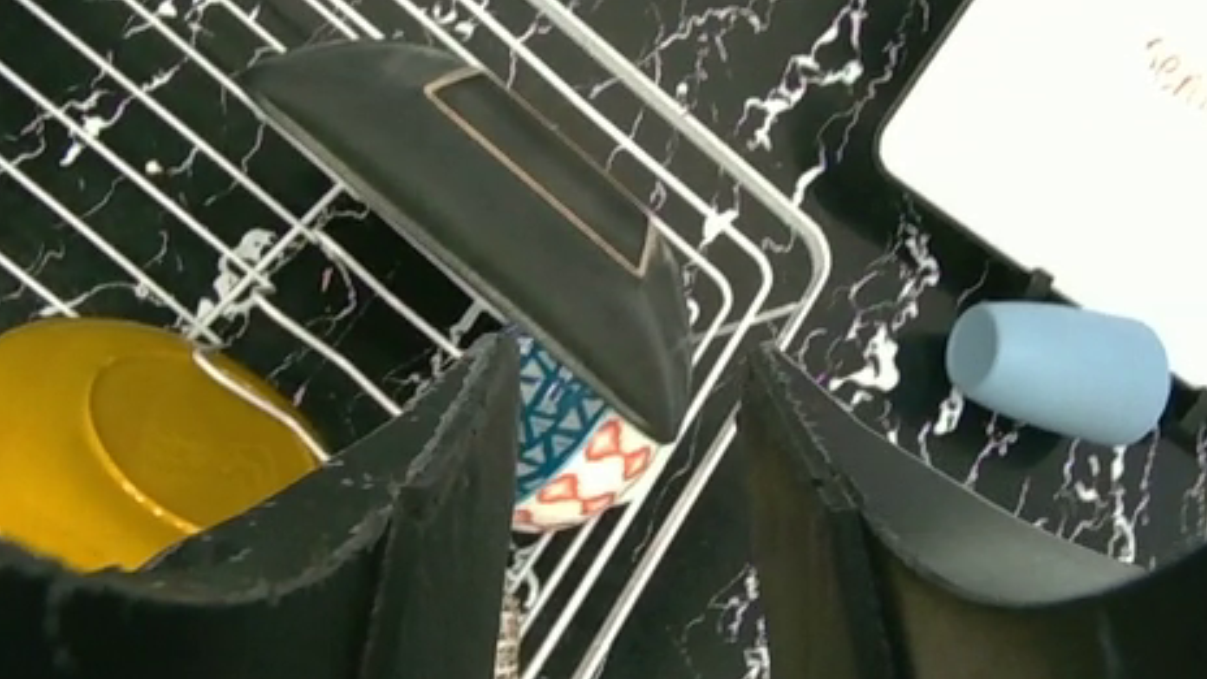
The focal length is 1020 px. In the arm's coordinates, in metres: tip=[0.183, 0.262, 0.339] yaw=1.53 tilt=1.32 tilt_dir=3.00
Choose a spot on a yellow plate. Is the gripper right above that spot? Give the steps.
Yellow plate: at (107, 438)
Spot straight below the gripper: (335, 581)
Gap right in the picture ≈ -0.086 m
Gap up in the picture ≈ 0.028 m
Picture right, in the arm's axes = (cos(yaw), sin(yaw)) = (cos(1.53), sin(1.53)) = (0.041, 0.999)
Picture up, in the arm's axes = (-sin(yaw), cos(yaw)) = (-0.999, 0.041)
Move = gap right · picture right + gap up · picture up = -0.086 · (0.041, 0.999) + 0.028 · (-0.999, 0.041) = (-0.031, -0.085) m
Target = tip + move = (0.183, 0.262) + (-0.031, -0.085) = (0.152, 0.177) m
Distance to move = √((-0.031)² + (-0.085)²) = 0.090 m
Lined up (within 0.02 m)? 0.090 ≥ 0.02, so no
